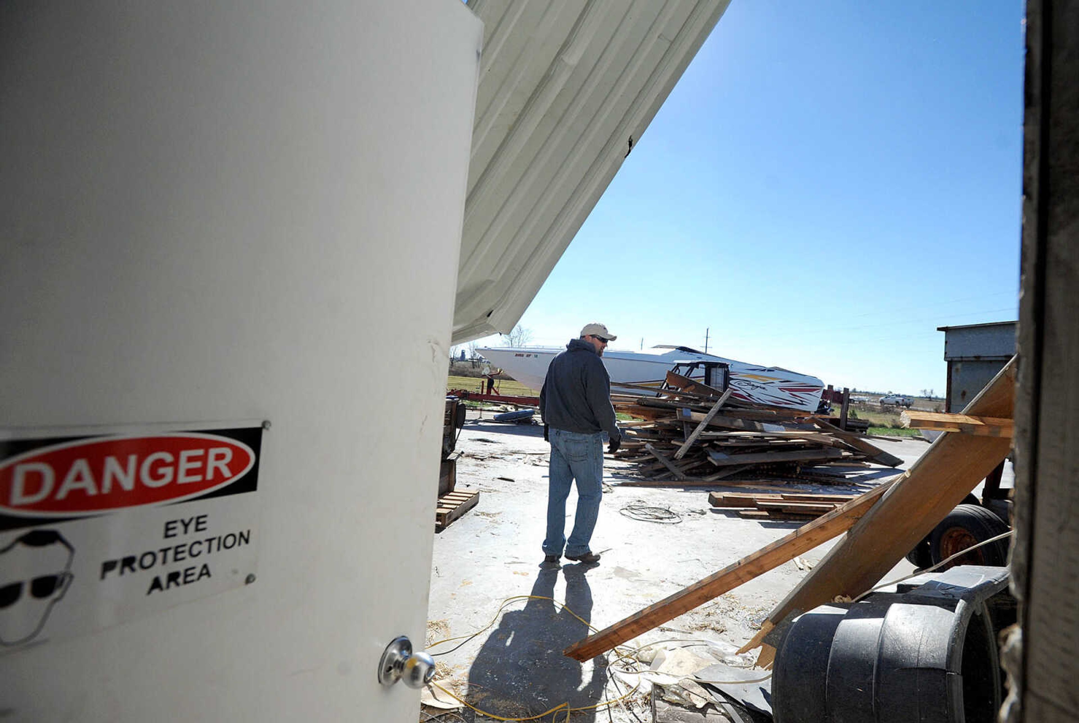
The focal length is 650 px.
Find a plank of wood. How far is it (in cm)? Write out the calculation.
Pixel: (728, 577)
Endpoints: (573, 658), (893, 480)
Size in pixels = sqrt((893 - 573)^2 + (658 - 480)^2) = 366 px
Real size ≈ 171.5 cm
Distance = focal length * real size / size in pixels = 650 * 171.5 / 366 = 304.6 cm
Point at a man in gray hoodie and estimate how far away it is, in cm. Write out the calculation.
Pixel: (576, 440)
Endpoints: (570, 559), (585, 326)
Size in pixels = sqrt((585 - 570)^2 + (559 - 326)^2) = 233 px
Real size ≈ 175.4 cm
Distance = focal length * real size / size in pixels = 650 * 175.4 / 233 = 489.3 cm
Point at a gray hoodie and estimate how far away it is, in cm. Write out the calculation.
Pixel: (578, 392)
Endpoints: (568, 344), (587, 433)
Size in pixels = sqrt((587 - 568)^2 + (433 - 344)^2) = 91 px
Real size ≈ 68.0 cm
Distance = focal length * real size / size in pixels = 650 * 68.0 / 91 = 485.7 cm
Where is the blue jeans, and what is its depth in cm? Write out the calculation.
Pixel: (560, 480)
Endpoints: (568, 555), (578, 433)
Size in pixels = sqrt((578 - 568)^2 + (555 - 433)^2) = 122 px
Real size ≈ 91.8 cm
Distance = focal length * real size / size in pixels = 650 * 91.8 / 122 = 489.1 cm
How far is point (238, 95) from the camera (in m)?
1.403
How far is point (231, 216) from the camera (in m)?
1.401
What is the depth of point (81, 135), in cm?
129.6
